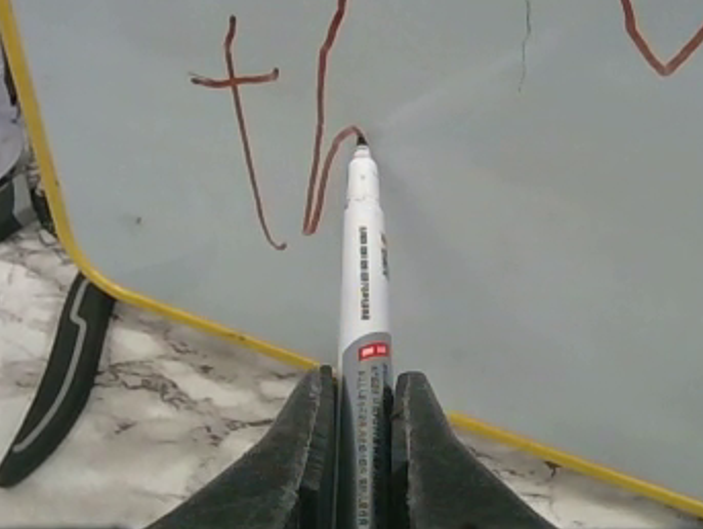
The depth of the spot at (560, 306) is 22.3cm.
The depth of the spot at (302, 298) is 26.6cm.
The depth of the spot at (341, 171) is 22.6cm.
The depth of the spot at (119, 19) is 22.6cm.
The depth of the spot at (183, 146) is 24.6cm.
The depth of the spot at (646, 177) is 18.6cm.
